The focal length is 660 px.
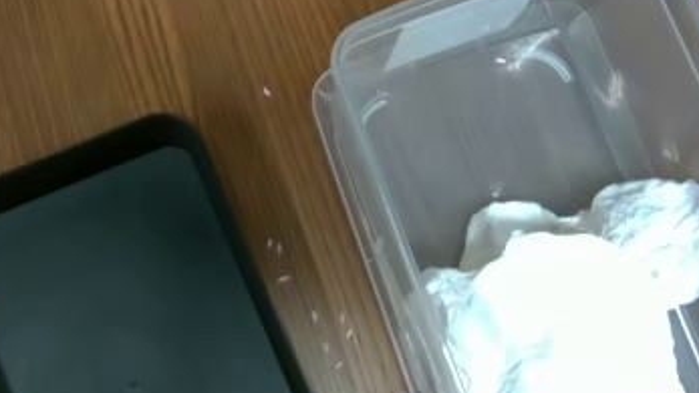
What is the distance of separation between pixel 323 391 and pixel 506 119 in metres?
0.20

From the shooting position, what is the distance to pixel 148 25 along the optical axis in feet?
1.33

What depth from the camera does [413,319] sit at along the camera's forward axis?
13.33 inches

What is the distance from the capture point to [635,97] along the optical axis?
0.41 m

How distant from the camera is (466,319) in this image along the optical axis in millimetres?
351

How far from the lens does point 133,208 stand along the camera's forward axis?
0.39m

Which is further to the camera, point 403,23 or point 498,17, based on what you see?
point 498,17

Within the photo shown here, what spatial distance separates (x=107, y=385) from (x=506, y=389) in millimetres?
225

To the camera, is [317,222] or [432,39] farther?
[317,222]

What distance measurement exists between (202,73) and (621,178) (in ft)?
0.90

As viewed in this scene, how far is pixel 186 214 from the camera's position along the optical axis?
390 millimetres

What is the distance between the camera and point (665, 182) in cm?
37.3

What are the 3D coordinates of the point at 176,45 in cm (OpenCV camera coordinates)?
(-10.9, -9.5, 40.6)

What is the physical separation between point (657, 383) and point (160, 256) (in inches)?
11.27

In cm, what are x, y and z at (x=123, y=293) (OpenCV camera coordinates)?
(-13.4, 5.7, 37.8)

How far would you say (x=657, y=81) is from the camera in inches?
14.92
